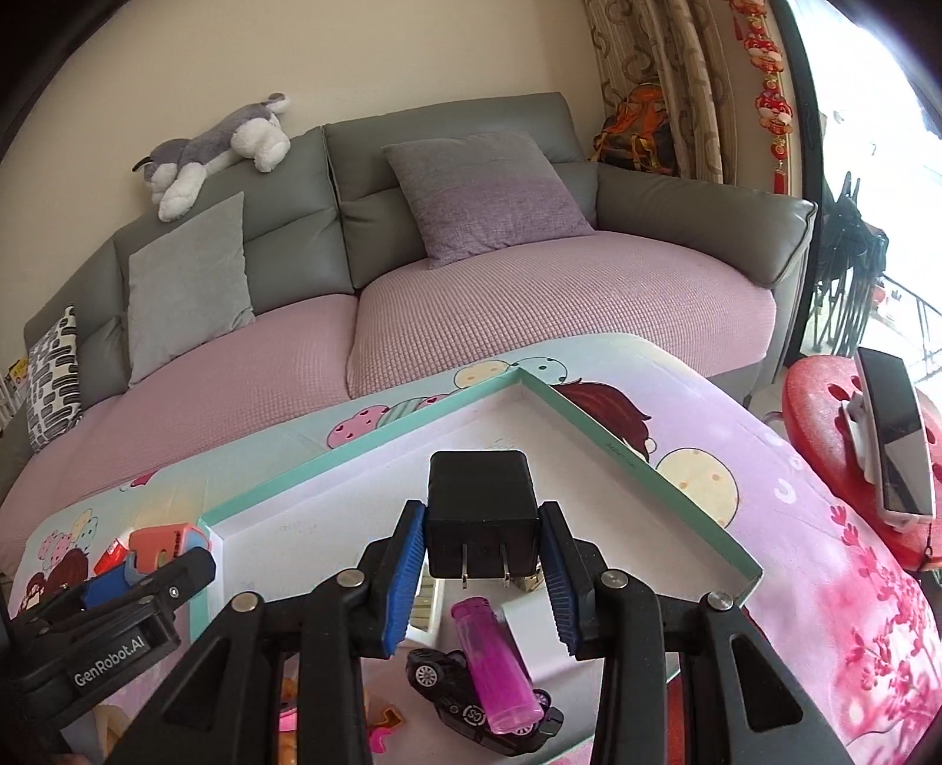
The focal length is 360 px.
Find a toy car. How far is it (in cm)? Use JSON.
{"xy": [440, 675], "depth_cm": 11.9}
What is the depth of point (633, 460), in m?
0.201
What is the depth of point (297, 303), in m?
0.757
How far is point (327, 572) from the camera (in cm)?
20.1
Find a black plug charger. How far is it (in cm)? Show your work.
Location: (482, 521)
Edge pixels: (426, 515), (537, 515)
Size in the image = 537 - 426 = 111 px
True size ~ 3.4 cm
Distance = focal length * true size / size in the image = 360 * 3.4 / 111 = 11.0 cm
